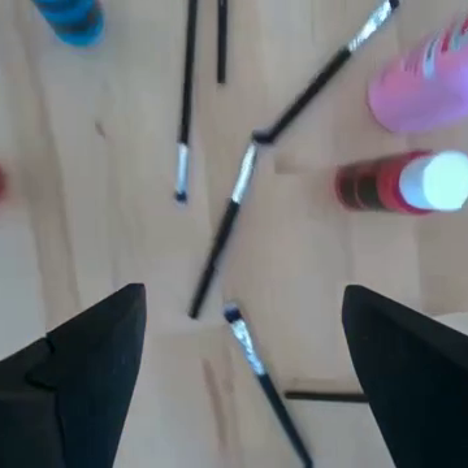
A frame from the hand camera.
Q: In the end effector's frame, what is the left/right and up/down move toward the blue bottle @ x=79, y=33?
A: Move the gripper 0.089 meters to the left and 0.078 meters up.
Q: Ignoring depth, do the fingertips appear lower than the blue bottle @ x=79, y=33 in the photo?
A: Yes.
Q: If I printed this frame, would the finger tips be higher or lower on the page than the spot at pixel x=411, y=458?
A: In the frame, the finger tips appear higher than the spot at pixel x=411, y=458.
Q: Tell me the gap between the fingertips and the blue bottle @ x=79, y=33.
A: About 0.216 meters straight-line.
